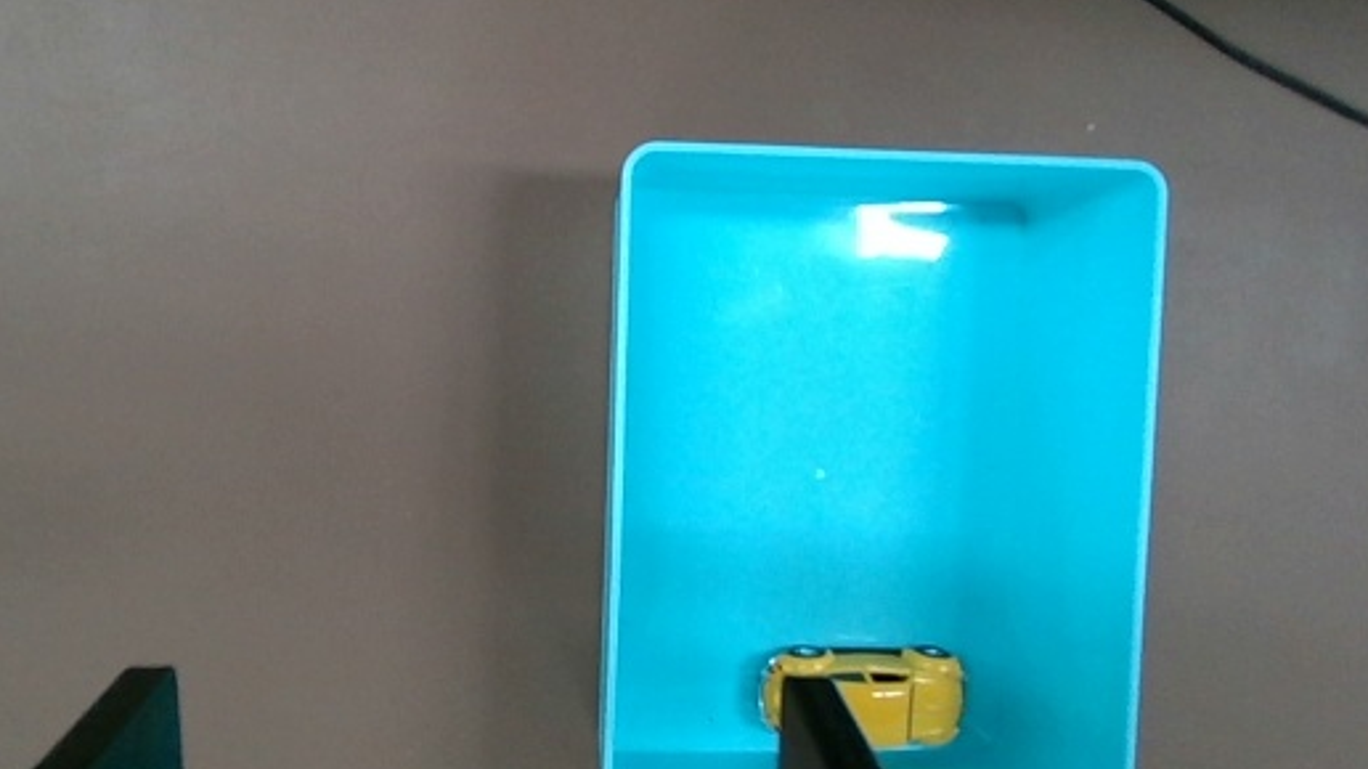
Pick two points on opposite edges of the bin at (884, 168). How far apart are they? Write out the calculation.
Actual size: about 24.9 cm
Edge pixels: (609, 509), (1150, 527)
Size in the image = sqrt((1150 - 609)^2 + (527 - 509)^2) = 541 px
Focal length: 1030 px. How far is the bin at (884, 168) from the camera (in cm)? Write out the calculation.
Depth = focal length * actual size / size in the image = 1030 * 24.9 / 541 = 47.4 cm
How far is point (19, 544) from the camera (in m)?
0.521
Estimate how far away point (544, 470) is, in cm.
53.5
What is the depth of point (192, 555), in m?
0.526
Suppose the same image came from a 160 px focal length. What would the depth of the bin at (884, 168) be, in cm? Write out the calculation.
Depth = focal length * actual size / size in the image = 160 * 24.9 / 541 = 7.4 cm
